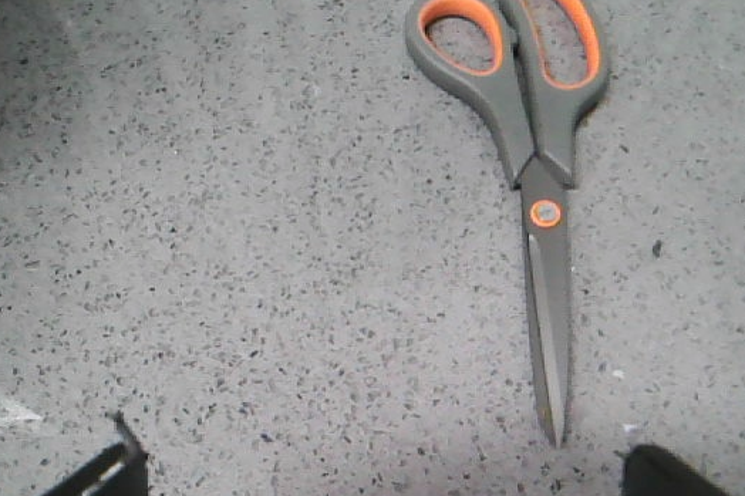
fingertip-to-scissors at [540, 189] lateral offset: right by 54 mm
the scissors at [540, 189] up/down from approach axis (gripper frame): up by 21 mm
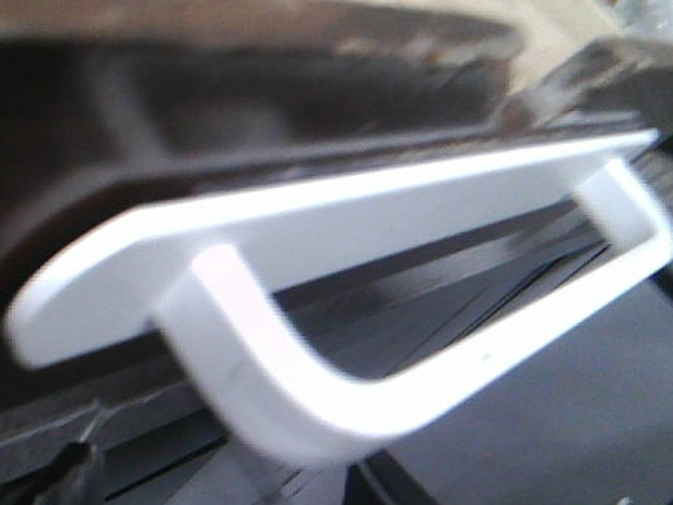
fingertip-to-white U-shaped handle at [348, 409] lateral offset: right by 15 mm
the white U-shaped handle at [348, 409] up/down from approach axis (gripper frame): up by 27 mm
